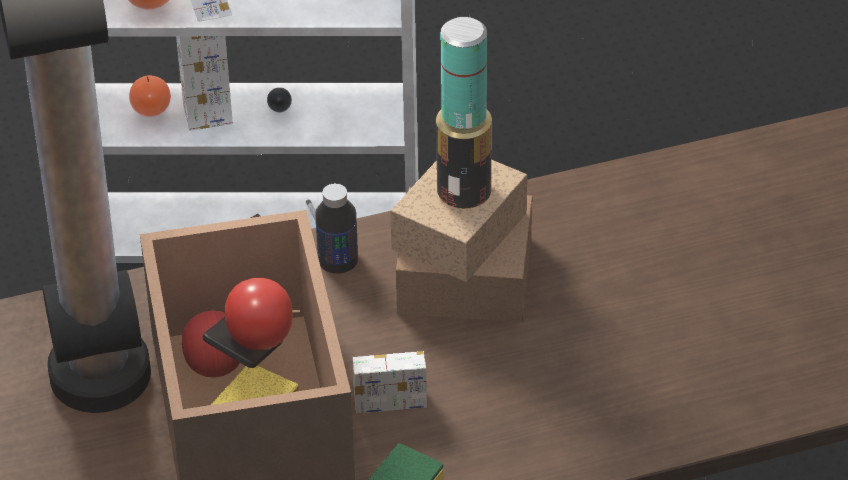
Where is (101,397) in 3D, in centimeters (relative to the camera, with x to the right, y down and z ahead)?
(-38.2, 18.6, 313.7)

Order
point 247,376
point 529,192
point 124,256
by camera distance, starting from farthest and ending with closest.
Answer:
point 124,256 > point 529,192 > point 247,376

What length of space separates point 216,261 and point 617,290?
19.91 inches

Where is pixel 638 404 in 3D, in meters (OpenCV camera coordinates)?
(0.256, 0.196, 3.158)

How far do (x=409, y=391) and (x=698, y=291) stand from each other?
0.41 metres

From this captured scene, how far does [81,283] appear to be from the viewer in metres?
3.02

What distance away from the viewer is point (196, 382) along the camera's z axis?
3.19 meters

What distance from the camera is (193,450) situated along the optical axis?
2964 mm

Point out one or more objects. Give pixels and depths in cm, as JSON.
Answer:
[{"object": "can", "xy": [464, 163], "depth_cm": 313.7}]

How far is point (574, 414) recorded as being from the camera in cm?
314.8

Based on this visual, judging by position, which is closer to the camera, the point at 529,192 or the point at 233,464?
the point at 233,464

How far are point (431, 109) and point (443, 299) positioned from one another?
1.42 meters

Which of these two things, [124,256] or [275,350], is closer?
[275,350]

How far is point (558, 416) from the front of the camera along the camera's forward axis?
3.15 meters

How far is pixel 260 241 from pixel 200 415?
0.31m

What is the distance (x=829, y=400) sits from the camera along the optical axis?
3159 mm

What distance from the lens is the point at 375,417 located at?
314.9cm

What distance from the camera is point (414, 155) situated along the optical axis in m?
4.19
